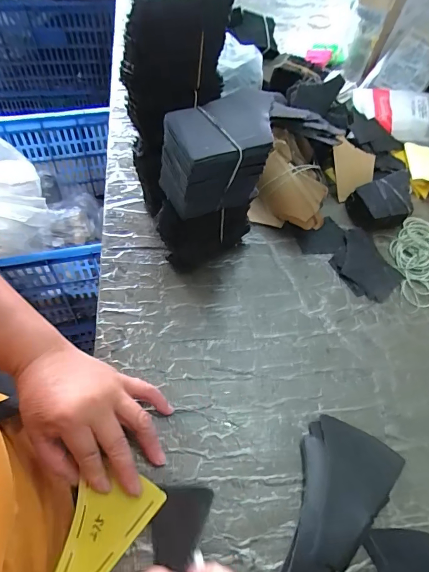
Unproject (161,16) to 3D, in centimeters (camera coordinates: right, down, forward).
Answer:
(-5.1, -25.7, 36.2)

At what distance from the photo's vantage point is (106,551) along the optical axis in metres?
0.327

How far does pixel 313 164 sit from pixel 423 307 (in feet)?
0.743

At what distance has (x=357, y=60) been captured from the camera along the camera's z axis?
72.4cm

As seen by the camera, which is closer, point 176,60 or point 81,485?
point 81,485

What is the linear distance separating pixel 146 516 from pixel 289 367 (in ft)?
0.664

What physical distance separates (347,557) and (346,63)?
78.5 cm

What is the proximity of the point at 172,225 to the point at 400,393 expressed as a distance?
311mm

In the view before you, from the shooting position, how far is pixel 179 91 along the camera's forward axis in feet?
1.401

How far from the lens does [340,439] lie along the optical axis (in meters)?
0.393

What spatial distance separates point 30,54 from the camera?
3.910ft

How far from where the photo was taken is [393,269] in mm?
510

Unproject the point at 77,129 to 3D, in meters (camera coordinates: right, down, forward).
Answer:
(-0.327, -0.372, 0.903)

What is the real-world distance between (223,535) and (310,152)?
1.418ft

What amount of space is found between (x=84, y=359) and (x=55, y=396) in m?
0.050

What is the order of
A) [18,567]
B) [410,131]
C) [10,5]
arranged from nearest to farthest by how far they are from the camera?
[18,567] < [410,131] < [10,5]

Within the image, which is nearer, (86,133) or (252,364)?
(252,364)

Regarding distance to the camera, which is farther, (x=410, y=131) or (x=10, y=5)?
(x=10, y=5)

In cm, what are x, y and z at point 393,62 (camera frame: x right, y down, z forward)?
(30.9, -38.5, 66.7)

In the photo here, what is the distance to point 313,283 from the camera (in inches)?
19.47

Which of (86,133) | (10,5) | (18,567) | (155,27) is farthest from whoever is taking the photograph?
(10,5)

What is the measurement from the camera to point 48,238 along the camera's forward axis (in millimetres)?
893

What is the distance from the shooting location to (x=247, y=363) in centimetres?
43.0
